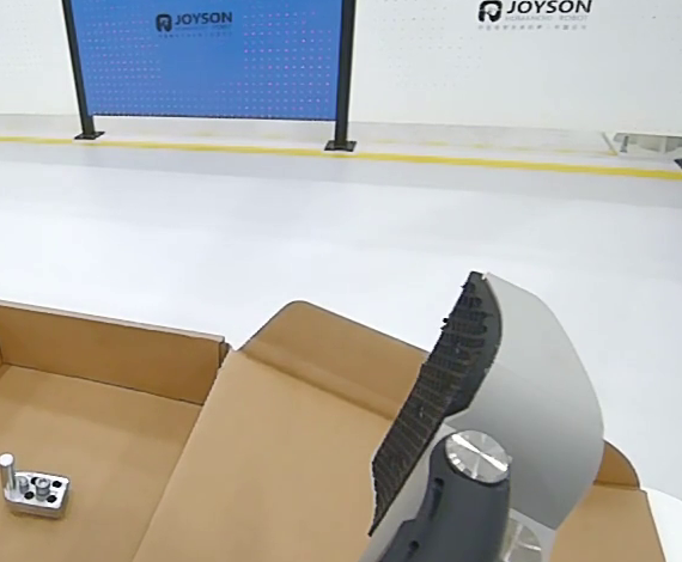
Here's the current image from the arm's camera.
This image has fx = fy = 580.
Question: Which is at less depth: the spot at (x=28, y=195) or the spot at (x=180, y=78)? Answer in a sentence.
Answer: The spot at (x=28, y=195) is nearer the lens.

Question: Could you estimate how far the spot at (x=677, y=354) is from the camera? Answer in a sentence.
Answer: That's 1.61 meters.

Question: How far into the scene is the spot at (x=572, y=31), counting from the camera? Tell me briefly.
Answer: Estimated at 2.27 meters.

